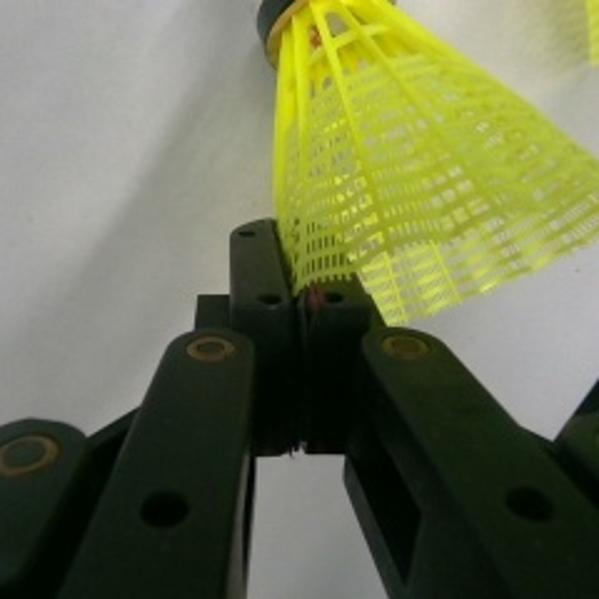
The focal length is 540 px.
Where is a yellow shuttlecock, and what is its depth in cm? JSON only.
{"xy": [438, 190], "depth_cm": 8.7}
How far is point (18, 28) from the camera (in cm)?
12.2
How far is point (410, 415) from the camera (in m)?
0.066
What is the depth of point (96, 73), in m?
0.127
